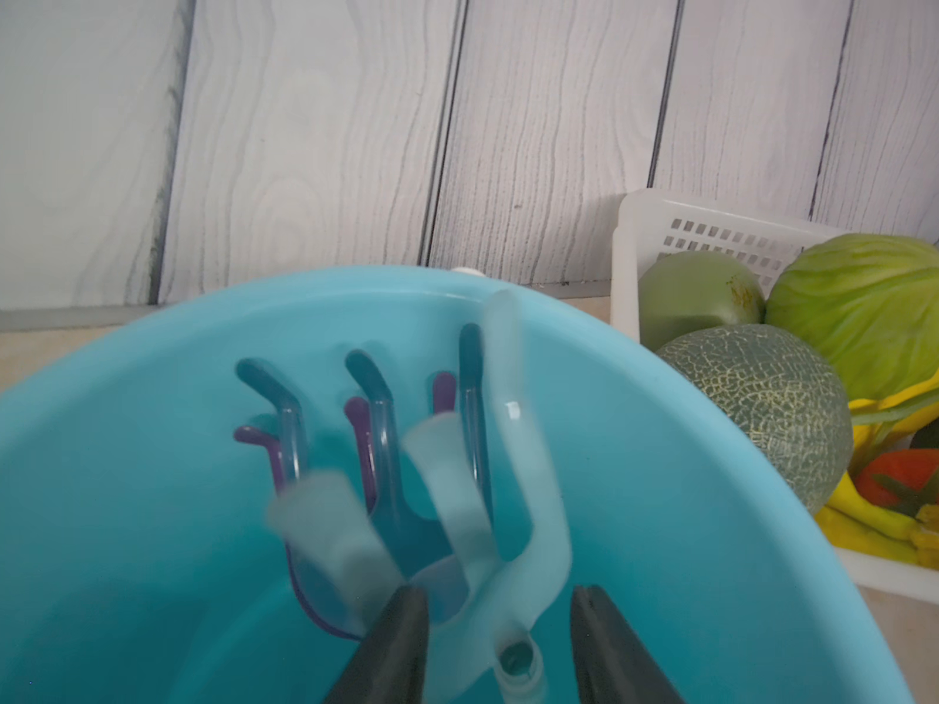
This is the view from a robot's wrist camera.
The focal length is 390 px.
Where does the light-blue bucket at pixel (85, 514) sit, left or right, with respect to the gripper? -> left
